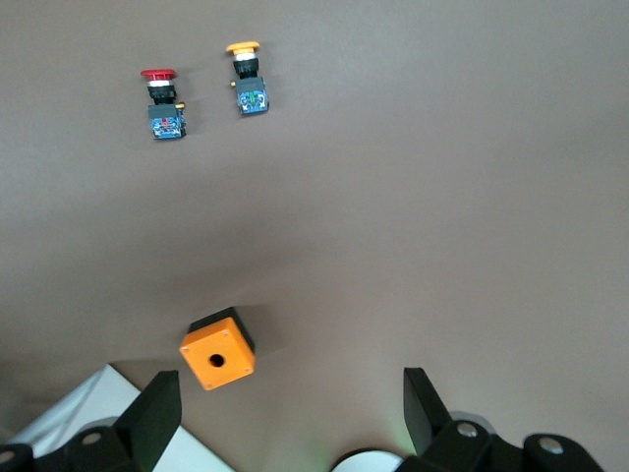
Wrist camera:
Operator: Compare point (288,438) with point (62,361): which one is closer to the camera?
1. point (288,438) 2. point (62,361)
Robot: 2. point (62,361)
Operator: If you measured from the camera, how much farther would point (435,289) be than point (116,49)?
1. 0.084 m 2. 0.137 m 3. 0.365 m 4. 0.224 m
Robot: 2. 0.137 m
Operator: What's the depth of point (68,35) in this frame?
1. 0.287 m 2. 0.433 m
Robot: 2. 0.433 m
Operator: What's the depth to point (114,384)?
1. 0.335 m 2. 0.205 m 3. 0.125 m 4. 0.548 m
Robot: 4. 0.548 m
Operator: How far off is point (51,437) from whoever took this picture?
1. 2.045 m 2. 0.492 m 3. 1.003 m
Robot: 2. 0.492 m
